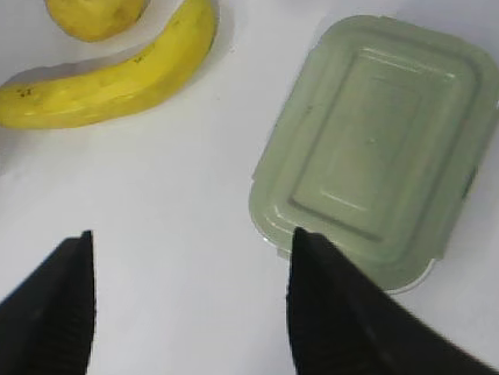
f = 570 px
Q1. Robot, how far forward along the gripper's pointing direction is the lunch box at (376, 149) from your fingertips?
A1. 18.1 centimeters

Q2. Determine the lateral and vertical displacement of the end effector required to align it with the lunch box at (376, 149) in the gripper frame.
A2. 10.5 centimeters right / 5.3 centimeters down

